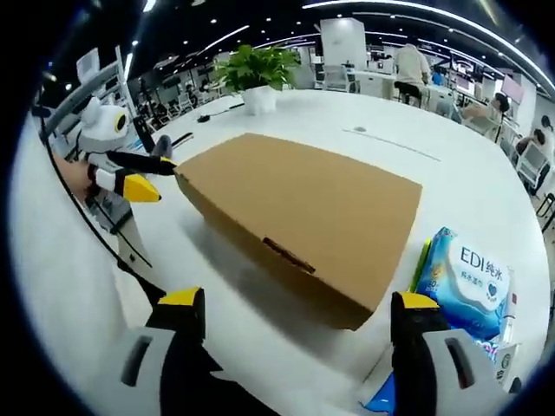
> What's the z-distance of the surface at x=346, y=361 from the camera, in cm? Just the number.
13.5
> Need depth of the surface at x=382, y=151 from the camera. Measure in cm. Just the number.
38.5
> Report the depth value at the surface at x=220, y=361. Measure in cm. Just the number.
14.4
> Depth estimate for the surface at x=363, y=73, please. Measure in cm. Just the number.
214.8
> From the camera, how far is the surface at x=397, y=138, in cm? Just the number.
43.1
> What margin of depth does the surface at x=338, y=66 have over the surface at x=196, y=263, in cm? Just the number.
203.8
